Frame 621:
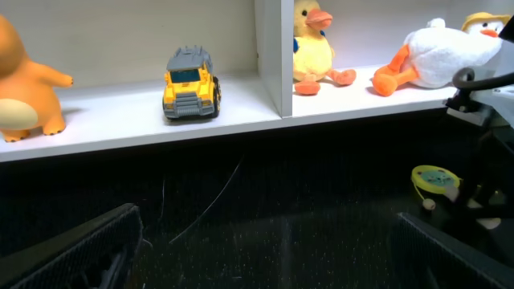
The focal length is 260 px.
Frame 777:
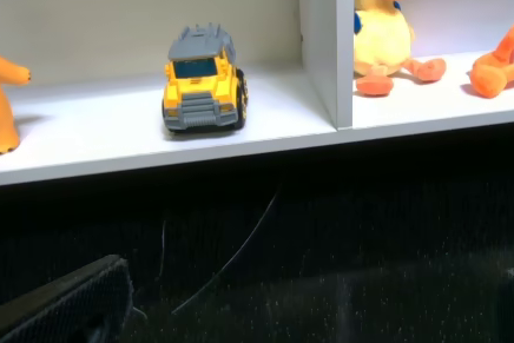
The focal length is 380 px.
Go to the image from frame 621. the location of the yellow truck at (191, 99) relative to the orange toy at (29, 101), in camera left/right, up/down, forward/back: 0.168 meters right, 0.005 meters up and 0.018 meters forward
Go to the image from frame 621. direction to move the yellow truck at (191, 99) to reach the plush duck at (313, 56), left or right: right
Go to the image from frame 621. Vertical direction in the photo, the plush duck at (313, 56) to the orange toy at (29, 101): down.
